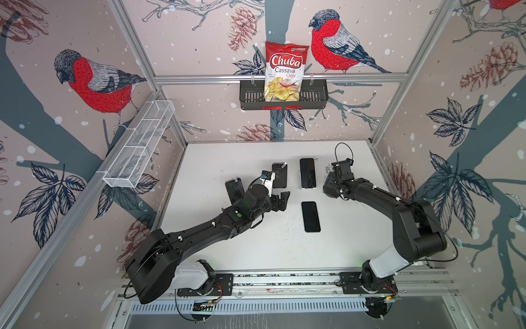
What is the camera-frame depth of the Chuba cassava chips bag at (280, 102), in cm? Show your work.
Edge pixels: (264, 102), (297, 102)
True span ≈ 15.3 cm
Span in pixels = 297 - 264 = 33 px
Focal length ≈ 200 px
Depth = focal length * true span / span in pixels = 200 * 15.3 / 33 = 92.7 cm
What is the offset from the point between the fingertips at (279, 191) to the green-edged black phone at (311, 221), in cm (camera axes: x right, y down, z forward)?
15.1, 15.1, 9.0
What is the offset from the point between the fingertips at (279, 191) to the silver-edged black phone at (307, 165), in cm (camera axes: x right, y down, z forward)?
14.4, -10.3, 15.8
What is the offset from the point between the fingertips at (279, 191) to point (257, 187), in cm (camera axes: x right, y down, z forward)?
-8.1, -4.3, -17.6
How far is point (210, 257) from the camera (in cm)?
82.1
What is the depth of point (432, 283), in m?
0.757
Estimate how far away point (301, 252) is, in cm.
83.6
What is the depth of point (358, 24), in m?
0.807
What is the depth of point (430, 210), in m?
0.480
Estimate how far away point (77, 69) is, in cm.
60.2
